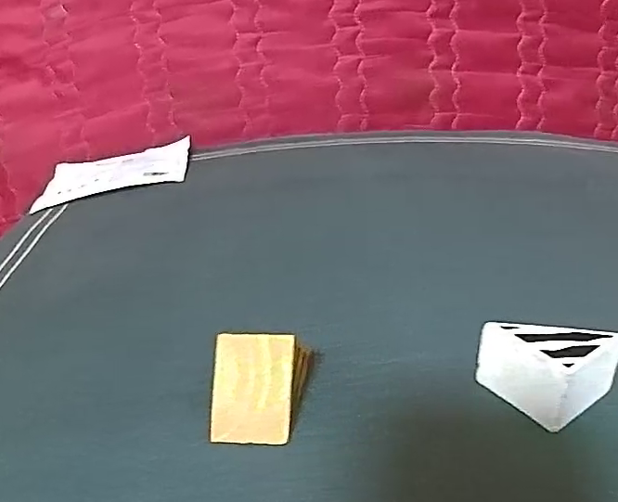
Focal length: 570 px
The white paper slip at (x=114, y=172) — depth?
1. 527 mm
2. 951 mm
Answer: 1.
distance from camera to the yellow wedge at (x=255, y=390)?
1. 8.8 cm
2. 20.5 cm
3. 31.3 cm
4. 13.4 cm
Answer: 2.
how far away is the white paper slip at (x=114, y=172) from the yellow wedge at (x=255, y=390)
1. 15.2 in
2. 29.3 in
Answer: 1.
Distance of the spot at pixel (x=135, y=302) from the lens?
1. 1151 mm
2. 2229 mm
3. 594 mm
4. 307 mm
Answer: 4.
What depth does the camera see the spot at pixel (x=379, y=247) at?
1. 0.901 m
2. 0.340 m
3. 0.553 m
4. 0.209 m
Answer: 2.
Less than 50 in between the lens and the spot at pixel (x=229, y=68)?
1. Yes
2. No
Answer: 1.
